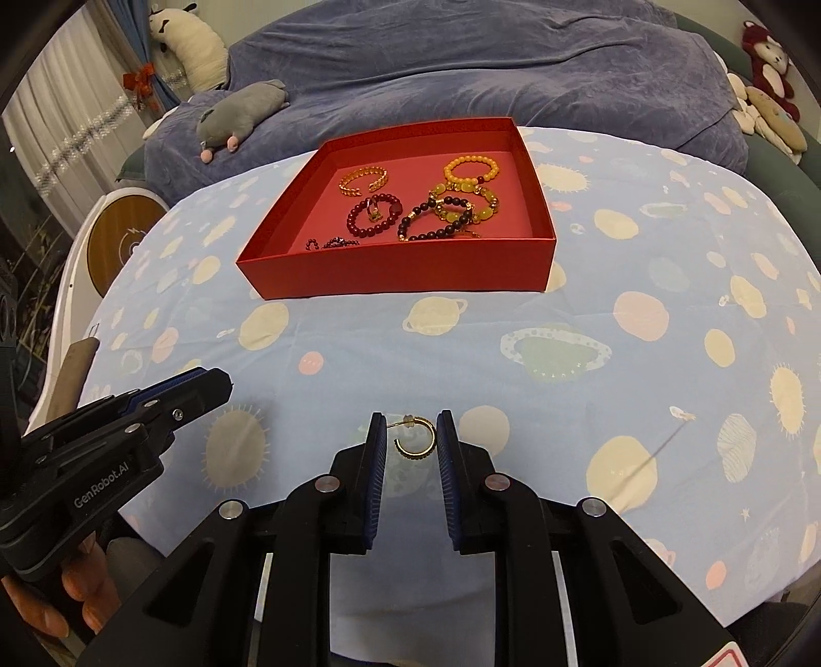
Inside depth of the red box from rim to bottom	4.7 cm
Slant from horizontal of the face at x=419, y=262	90°
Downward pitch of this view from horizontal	54°
